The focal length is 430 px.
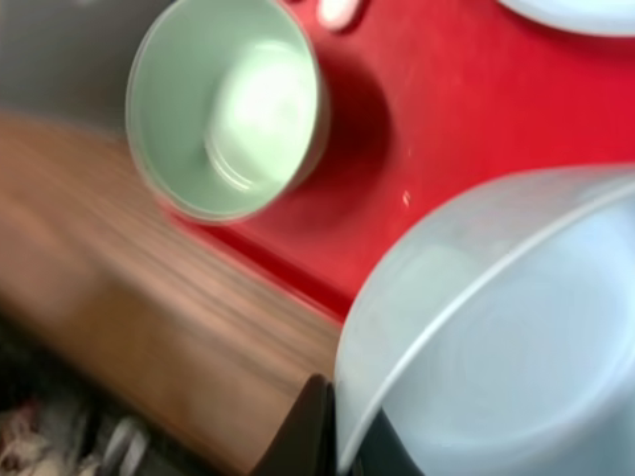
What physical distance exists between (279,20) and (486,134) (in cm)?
11.9

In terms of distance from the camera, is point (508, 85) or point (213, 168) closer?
point (508, 85)

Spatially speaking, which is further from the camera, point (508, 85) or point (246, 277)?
point (246, 277)

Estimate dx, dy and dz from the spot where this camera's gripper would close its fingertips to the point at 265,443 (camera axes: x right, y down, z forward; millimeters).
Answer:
(-39, 106, 199)

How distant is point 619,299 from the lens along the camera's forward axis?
0.12 meters

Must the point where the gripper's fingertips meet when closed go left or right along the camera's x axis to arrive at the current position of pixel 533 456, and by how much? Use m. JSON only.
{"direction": "right", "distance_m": 0.063}

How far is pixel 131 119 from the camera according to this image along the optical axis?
24.8 cm

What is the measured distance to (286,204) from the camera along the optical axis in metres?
0.27

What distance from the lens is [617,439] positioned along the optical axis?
0.12 m

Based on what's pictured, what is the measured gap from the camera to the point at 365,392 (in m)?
0.07

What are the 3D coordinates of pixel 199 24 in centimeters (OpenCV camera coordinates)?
(-6.3, -11.4, 23.1)

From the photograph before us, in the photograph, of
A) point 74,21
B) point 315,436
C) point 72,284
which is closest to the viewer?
point 315,436

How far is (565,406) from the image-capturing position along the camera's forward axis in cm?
12.8

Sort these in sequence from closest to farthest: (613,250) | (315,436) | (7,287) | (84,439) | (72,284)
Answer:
(315,436)
(613,250)
(84,439)
(72,284)
(7,287)

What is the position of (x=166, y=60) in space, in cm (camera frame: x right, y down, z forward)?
(-8.5, -10.0, 24.5)

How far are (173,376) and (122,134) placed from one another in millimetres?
179

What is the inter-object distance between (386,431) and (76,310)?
1.178 ft

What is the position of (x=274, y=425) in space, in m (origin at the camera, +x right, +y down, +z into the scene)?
(-0.028, 0.126, 0.289)

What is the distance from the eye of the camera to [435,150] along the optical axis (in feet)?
0.74

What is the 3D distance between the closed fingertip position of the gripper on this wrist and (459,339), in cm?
4.9

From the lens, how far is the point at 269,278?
273mm

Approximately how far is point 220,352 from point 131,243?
106mm

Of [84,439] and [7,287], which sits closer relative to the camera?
[84,439]

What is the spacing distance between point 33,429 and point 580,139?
1.405ft

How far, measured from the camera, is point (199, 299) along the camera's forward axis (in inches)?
11.97

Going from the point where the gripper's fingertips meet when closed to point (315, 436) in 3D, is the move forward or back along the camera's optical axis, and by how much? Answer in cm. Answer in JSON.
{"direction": "back", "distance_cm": 3.0}

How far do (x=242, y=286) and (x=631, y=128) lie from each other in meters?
0.23
